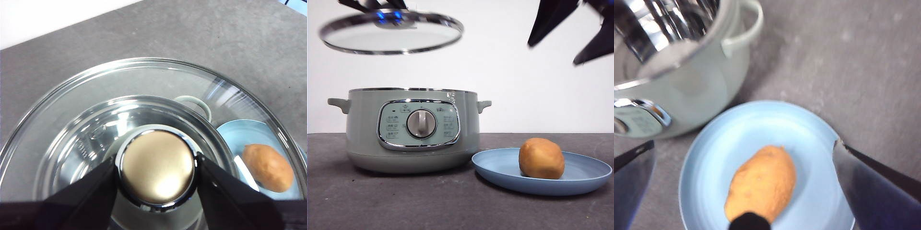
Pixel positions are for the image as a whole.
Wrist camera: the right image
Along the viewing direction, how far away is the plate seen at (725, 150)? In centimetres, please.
approx. 33.4 centimetres
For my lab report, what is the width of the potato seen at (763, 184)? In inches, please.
approx. 2.5 inches
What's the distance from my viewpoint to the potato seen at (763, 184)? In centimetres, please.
approx. 25.2 centimetres
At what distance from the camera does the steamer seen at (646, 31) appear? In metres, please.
approx. 0.396 metres
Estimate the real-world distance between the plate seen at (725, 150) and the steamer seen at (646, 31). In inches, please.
approx. 8.8 inches
